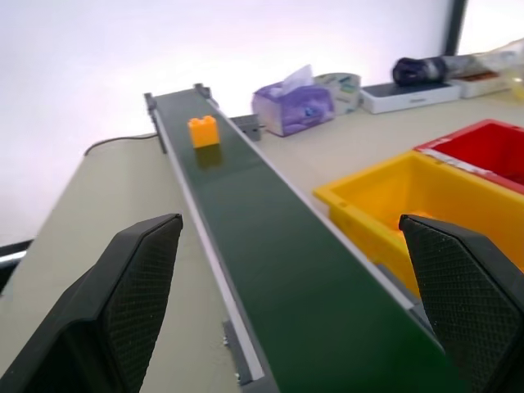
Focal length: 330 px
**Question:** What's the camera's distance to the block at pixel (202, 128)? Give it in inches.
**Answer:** approx. 14.6 inches

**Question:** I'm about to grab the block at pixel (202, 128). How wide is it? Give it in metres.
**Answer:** approx. 0.032 metres

